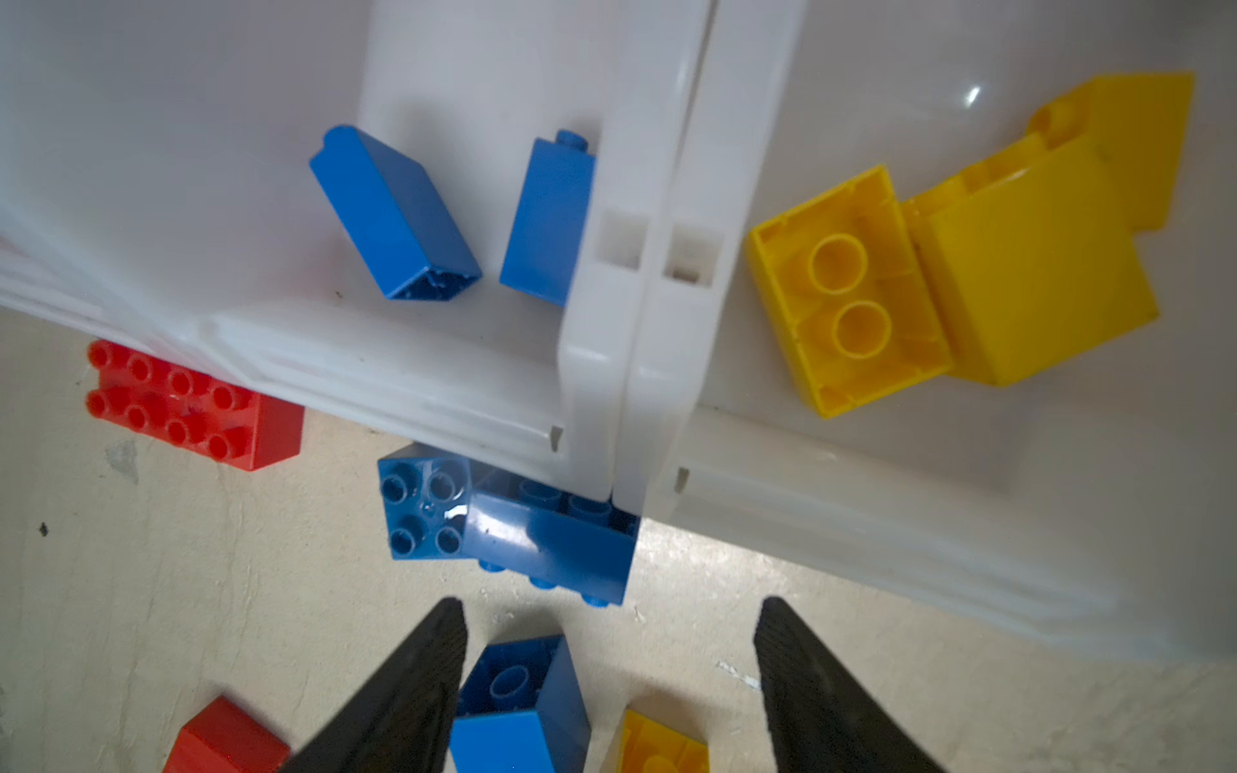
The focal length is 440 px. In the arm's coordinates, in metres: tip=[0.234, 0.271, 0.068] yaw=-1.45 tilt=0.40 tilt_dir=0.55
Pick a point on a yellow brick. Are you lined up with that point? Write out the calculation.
Yellow brick: at (661, 745)
Spot straight below the gripper: (623, 568)
Error right in the picture ~ 0.010 m
Error up in the picture ~ -0.071 m
Picture right, in the arm's axes = (cos(yaw), sin(yaw)) = (cos(-1.45), sin(-1.45)) = (0.121, -0.993)
Picture up, in the arm's axes = (-sin(yaw), cos(yaw)) = (0.993, 0.121)
Move = error right * picture right + error up * picture up = 0.010 * (0.121, -0.993) + (-0.071) * (0.993, 0.121) = (-0.069, -0.019) m
Goal = tip + move = (0.234, 0.271) + (-0.069, -0.019) = (0.165, 0.252) m
Distance to move = sqrt((-0.069)**2 + (-0.019)**2) = 0.072 m
Lined up (within 0.02 m)? 0.072 >= 0.02, so no
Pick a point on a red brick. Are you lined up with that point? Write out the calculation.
Red brick: at (223, 739)
Spot straight below the gripper: (623, 568)
Error right in the picture ~ -0.166 m
Error up in the picture ~ -0.094 m
Picture right, in the arm's axes = (cos(yaw), sin(yaw)) = (cos(-1.45), sin(-1.45)) = (0.121, -0.993)
Picture up, in the arm's axes = (-sin(yaw), cos(yaw)) = (0.993, 0.121)
Move = error right * picture right + error up * picture up = -0.166 * (0.121, -0.993) + (-0.094) * (0.993, 0.121) = (-0.113, 0.153) m
Goal = tip + move = (0.234, 0.271) + (-0.113, 0.153) = (0.121, 0.424) m
Distance to move = sqrt((-0.113)**2 + 0.153**2) = 0.190 m
Lined up (within 0.02 m)? 0.190 >= 0.02, so no
